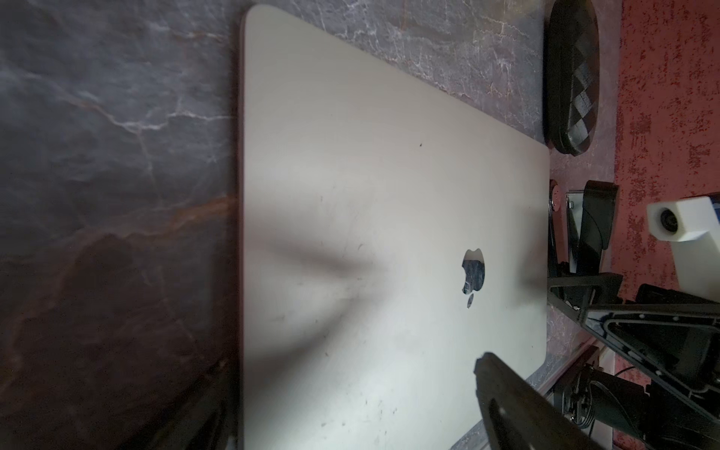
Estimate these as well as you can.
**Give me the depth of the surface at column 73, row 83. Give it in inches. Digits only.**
2.8

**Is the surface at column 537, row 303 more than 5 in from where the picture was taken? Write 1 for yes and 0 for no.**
1

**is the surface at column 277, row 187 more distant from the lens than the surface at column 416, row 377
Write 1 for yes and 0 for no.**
0

